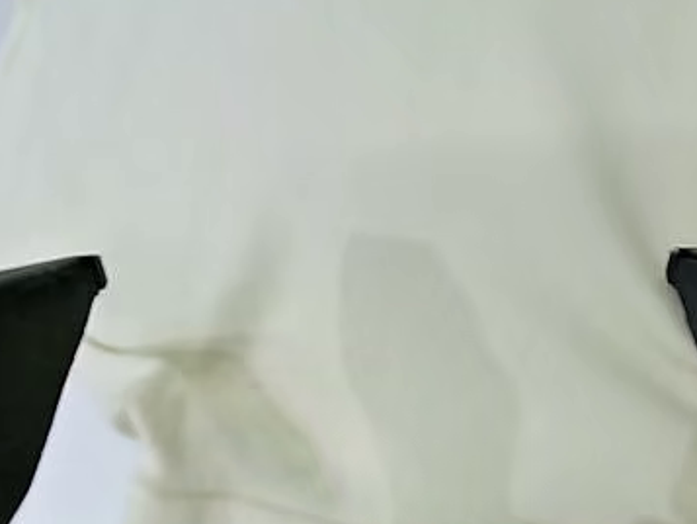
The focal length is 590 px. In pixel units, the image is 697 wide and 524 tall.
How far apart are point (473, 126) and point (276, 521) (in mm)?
98

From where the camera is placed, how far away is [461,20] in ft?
0.454

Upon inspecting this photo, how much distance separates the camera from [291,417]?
14.2 centimetres

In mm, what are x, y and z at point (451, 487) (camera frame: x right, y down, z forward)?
(20, 43, 111)

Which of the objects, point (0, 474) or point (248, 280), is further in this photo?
point (248, 280)

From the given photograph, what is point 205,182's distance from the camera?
0.614ft

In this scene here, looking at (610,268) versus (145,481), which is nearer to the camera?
(610,268)

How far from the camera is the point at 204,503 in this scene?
0.488 ft

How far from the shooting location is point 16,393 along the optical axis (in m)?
0.085

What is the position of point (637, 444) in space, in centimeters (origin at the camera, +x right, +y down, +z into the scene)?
(4.7, 3.0, 9.1)

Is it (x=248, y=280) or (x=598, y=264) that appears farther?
(x=248, y=280)

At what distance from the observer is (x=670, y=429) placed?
0.290 ft

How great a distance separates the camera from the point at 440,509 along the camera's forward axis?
11.2 centimetres

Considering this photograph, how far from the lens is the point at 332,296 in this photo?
0.471 feet

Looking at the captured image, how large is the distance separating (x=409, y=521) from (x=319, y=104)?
0.108 m

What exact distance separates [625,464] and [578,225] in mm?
42

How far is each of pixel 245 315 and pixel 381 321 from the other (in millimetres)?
43

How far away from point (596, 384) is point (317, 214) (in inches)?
3.23

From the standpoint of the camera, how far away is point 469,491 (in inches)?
4.27

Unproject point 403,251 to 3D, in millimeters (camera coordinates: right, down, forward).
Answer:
(12, -2, 133)

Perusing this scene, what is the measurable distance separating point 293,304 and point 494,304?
5.5cm
